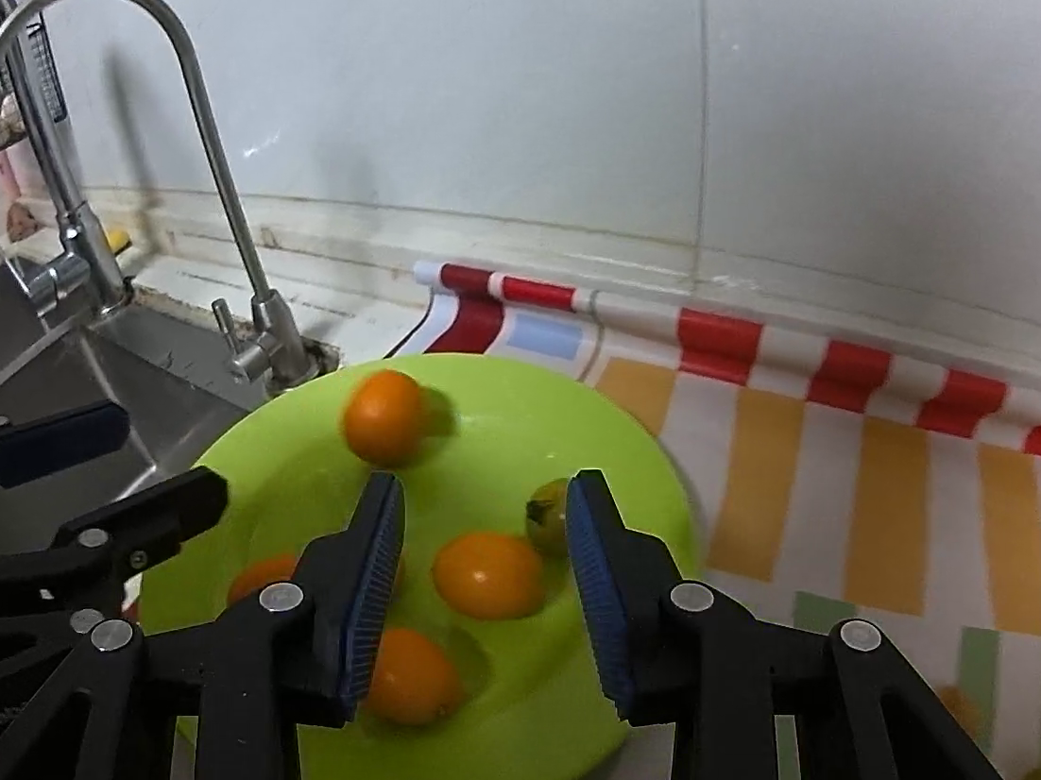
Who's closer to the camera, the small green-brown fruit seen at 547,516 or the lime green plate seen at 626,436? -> the small green-brown fruit
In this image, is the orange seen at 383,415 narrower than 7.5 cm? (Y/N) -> Y
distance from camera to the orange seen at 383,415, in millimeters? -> 244 mm
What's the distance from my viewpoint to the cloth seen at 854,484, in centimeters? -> 21.6 cm
